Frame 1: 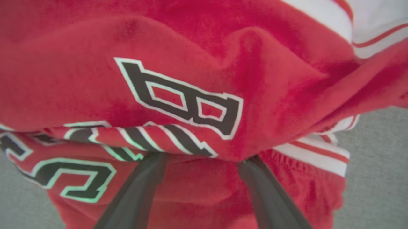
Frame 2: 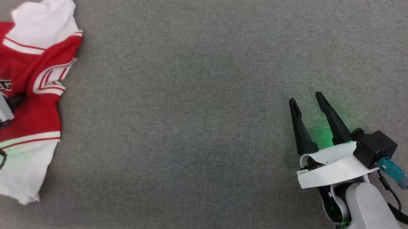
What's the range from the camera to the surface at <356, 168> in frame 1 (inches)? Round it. About 4 inches.
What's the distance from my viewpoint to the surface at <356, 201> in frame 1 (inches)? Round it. About 4 inches.
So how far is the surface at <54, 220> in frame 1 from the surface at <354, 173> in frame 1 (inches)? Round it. About 9 inches.
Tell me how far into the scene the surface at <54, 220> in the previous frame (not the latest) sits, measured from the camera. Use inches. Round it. About 5 inches.
